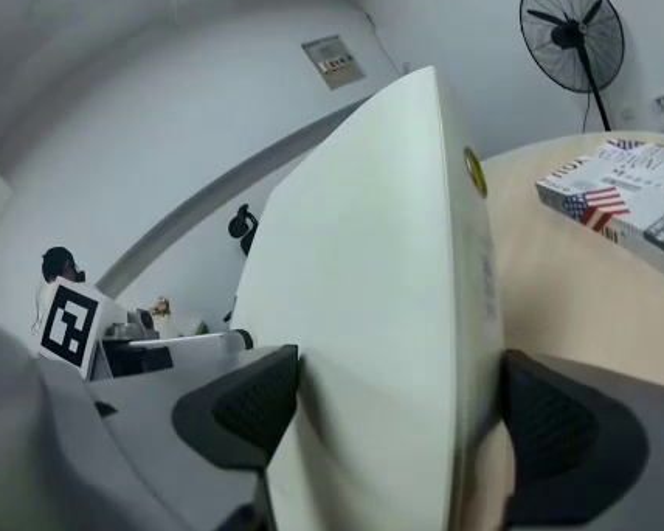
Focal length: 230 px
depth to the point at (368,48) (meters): 1.76
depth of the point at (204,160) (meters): 1.57
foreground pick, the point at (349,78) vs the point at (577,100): point at (577,100)
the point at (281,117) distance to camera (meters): 1.67
